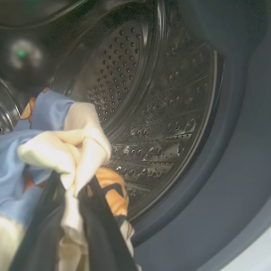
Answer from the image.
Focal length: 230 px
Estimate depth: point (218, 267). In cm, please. 19.4
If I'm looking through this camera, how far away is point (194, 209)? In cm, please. 22.4
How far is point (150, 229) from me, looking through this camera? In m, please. 0.256
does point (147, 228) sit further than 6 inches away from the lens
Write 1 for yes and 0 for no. 1
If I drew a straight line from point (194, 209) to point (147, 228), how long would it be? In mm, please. 62
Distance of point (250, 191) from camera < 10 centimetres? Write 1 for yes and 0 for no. 0
